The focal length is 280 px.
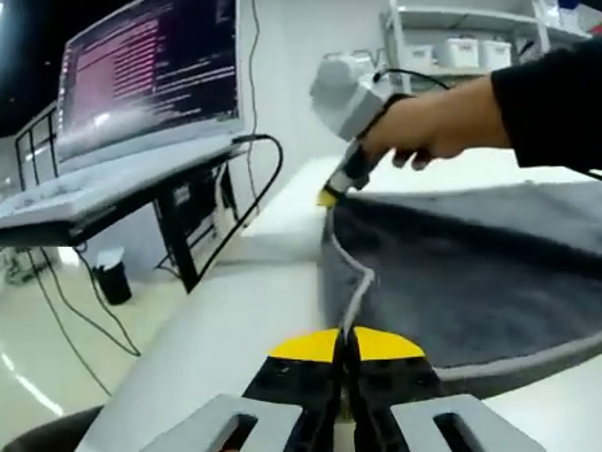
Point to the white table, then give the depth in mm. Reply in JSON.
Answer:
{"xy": [242, 311], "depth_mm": 212}

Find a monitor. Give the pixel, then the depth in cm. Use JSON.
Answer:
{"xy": [156, 43], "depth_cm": 28.8}

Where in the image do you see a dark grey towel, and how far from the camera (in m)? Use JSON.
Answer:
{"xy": [536, 271], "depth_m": 0.156}

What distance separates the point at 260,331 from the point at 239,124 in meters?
0.218

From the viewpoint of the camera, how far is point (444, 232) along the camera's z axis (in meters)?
0.248

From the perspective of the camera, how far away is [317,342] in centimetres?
10.1

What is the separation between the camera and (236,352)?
16.8 cm

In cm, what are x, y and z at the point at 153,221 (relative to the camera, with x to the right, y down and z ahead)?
(-101.1, -0.9, 176.3)

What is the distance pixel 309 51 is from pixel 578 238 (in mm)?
2807

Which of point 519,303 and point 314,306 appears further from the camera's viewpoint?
point 314,306

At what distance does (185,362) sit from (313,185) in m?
0.495

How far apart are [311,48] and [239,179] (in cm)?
146.0

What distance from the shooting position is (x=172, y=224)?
446mm

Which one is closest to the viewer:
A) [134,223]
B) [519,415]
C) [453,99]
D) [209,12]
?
[519,415]

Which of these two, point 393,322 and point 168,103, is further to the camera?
point 168,103

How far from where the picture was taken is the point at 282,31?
7.467 feet

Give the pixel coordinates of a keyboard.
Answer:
(67, 195)

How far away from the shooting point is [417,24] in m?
2.006

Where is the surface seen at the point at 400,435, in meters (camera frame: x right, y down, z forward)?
(0.022, 0.052, 0.053)

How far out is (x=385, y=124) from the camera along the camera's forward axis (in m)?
0.244

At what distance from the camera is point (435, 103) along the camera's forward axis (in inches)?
8.24
